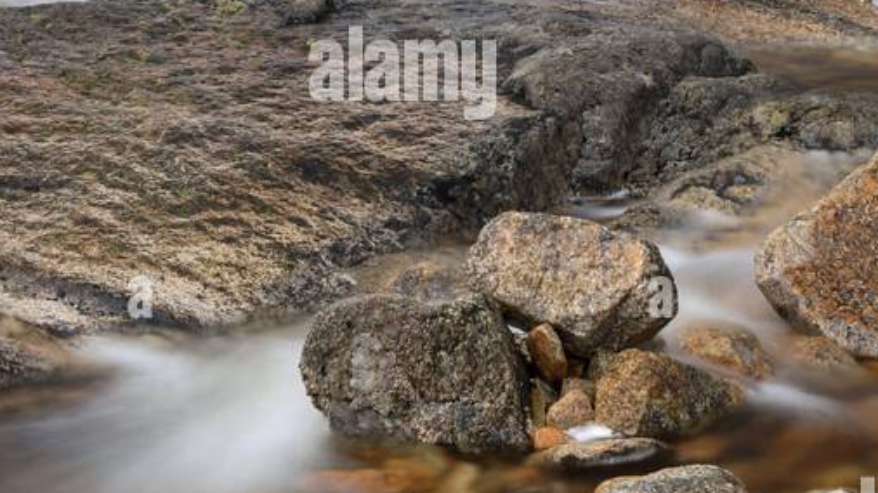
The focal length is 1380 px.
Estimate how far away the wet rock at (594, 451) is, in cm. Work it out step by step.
Edge pixels: (541, 450), (660, 458)
Physical span ≈ 34.9 cm
Span in the image = √((660 − 541)² + (458 − 450)²) = 119 px
Depth = focal length × physical span / span in the image = 1380 × 34.9 / 119 = 404.7 cm
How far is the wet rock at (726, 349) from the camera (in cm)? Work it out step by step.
Edge pixels: (683, 332), (774, 366)
Physical span ≈ 32.3 cm
Span in the image = √((774 − 683)² + (366 − 332)²) = 97 px
Depth = focal length × physical span / span in the image = 1380 × 32.3 / 97 = 459.5 cm
